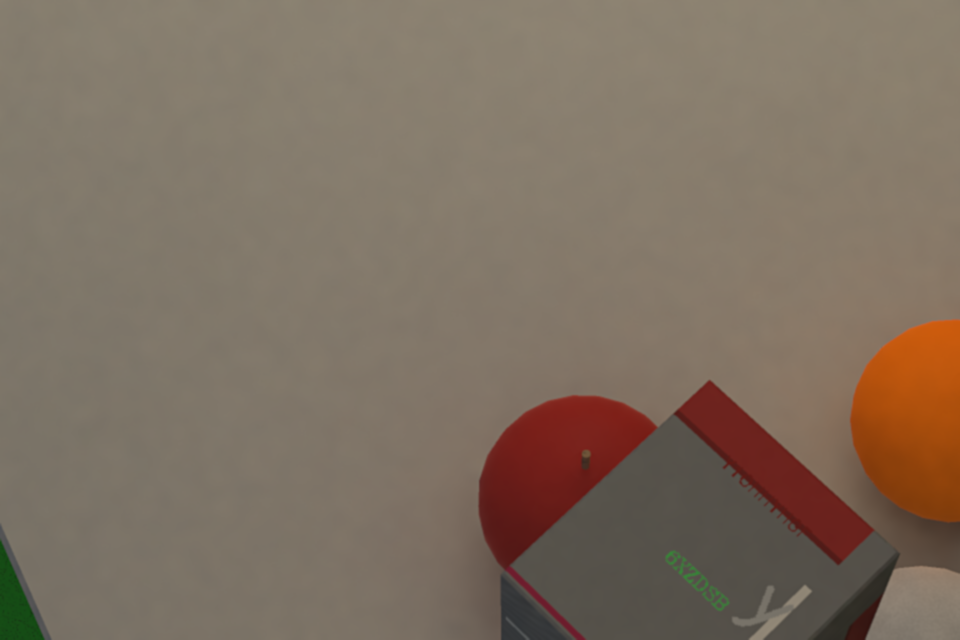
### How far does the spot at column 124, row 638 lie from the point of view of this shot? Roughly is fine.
33 in

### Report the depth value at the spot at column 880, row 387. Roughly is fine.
33 in

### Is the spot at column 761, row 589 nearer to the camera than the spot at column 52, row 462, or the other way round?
the spot at column 761, row 589

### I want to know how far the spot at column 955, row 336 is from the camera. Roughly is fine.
33 in

